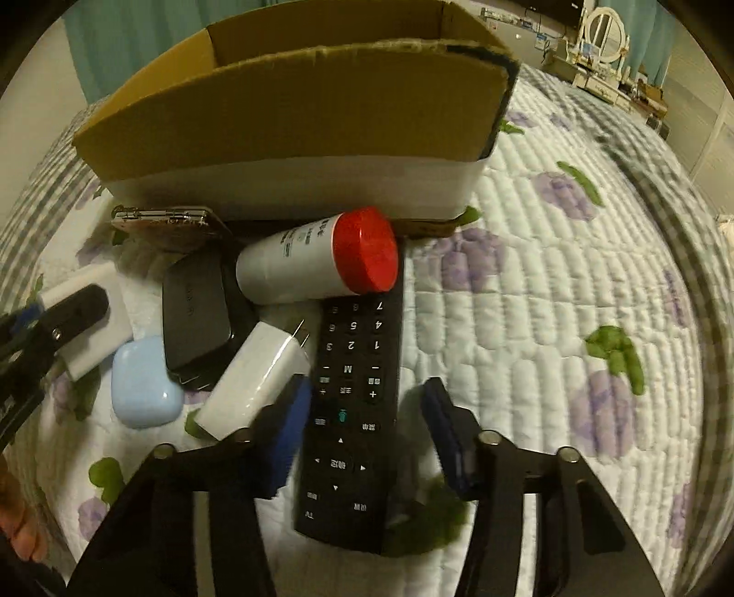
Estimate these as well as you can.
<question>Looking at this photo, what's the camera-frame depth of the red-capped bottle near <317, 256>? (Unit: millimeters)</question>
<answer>109 mm</answer>
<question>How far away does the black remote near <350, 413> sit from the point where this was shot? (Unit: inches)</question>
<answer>4.3 in</answer>
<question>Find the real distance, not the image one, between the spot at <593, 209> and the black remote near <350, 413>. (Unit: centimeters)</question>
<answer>20.2 cm</answer>
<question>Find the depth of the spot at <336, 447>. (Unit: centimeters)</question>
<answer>10.4 cm</answer>
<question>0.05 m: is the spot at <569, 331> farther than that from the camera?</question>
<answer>Yes</answer>
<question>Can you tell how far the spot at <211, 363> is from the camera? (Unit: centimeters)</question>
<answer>10.7 cm</answer>
